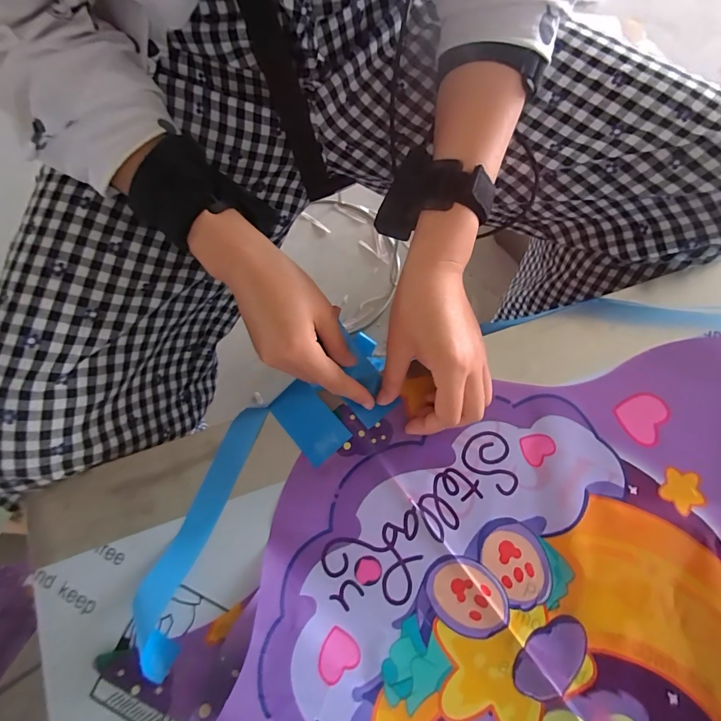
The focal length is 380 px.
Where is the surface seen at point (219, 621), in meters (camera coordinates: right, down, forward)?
(-0.108, 0.200, 0.292)

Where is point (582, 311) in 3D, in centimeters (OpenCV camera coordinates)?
(21.0, -4.6, 36.4)

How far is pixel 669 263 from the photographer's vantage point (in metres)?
0.377

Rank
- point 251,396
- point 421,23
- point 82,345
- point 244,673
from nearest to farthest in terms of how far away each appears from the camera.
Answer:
point 244,673
point 82,345
point 421,23
point 251,396

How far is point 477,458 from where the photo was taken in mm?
327

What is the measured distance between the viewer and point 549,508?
31.7 centimetres

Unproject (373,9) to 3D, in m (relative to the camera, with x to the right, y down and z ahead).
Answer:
(0.011, -0.299, 0.325)

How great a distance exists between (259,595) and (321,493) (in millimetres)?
84

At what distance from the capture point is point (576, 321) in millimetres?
358

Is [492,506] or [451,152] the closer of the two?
[451,152]

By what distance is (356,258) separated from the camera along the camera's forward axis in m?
0.896

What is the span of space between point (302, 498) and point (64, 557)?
0.192 m

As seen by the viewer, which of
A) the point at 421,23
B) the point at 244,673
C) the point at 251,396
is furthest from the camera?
the point at 251,396

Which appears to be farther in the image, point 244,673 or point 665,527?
point 665,527

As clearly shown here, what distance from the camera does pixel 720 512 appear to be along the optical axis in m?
0.316

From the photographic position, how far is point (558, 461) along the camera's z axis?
32.6cm

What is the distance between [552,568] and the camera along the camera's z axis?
1.009 feet

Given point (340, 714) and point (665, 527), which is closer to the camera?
point (340, 714)

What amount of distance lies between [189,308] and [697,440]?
473 millimetres

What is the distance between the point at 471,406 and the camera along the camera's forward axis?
301 mm

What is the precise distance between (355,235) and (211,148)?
592mm

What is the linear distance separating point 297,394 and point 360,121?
256mm

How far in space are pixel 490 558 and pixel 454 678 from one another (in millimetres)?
88
